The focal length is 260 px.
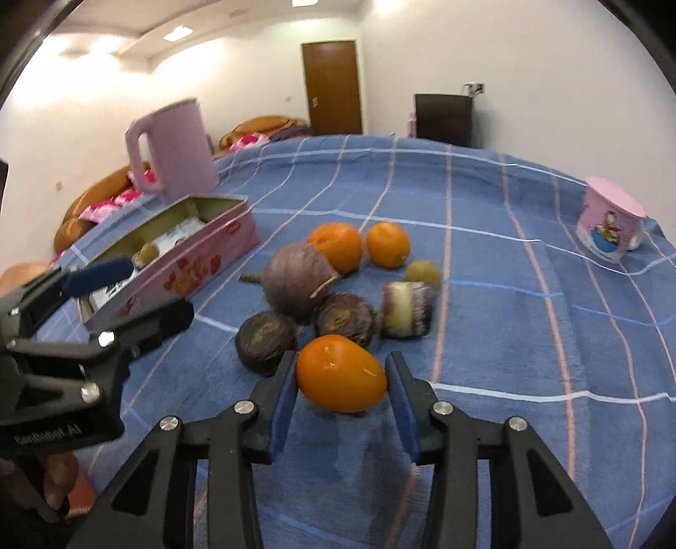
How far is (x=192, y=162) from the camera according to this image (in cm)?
40.6

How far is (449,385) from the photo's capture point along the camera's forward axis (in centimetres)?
12.5

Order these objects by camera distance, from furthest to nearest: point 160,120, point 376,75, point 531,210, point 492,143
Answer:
point 376,75, point 492,143, point 160,120, point 531,210

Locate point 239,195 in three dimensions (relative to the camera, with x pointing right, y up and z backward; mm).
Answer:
(-171, 161, -395)

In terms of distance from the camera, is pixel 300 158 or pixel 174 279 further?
pixel 300 158

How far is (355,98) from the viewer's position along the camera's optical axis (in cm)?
339.9

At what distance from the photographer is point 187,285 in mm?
200

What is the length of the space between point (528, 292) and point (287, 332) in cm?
18.0

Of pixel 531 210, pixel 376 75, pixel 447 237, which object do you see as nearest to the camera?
pixel 447 237

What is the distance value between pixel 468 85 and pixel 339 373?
186.8 centimetres

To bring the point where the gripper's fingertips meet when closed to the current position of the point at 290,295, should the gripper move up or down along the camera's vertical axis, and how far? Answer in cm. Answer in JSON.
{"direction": "up", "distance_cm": 3.4}

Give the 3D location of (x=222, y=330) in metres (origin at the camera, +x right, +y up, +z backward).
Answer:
(-0.084, -0.028, -0.169)

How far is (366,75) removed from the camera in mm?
2973

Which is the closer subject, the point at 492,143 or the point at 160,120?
the point at 160,120

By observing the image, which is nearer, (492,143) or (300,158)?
(300,158)

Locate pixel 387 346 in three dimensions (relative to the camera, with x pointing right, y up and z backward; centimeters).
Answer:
(2.8, -3.3, -15.0)

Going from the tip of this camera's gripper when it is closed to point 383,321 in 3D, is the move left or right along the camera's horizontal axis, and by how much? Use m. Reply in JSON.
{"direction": "right", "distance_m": 0.023}

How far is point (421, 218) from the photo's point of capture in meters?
0.272

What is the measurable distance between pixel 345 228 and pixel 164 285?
0.516ft

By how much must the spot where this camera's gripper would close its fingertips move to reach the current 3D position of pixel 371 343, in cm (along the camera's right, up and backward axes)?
(1.7, 0.5, -2.4)

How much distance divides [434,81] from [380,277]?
7.421ft

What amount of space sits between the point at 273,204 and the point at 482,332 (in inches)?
11.98

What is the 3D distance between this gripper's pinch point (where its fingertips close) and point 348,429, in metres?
0.035

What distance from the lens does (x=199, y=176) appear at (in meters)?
0.430

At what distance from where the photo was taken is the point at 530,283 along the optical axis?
17.3cm

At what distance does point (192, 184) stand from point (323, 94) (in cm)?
410.0

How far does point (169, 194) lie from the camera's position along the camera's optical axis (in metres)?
0.412
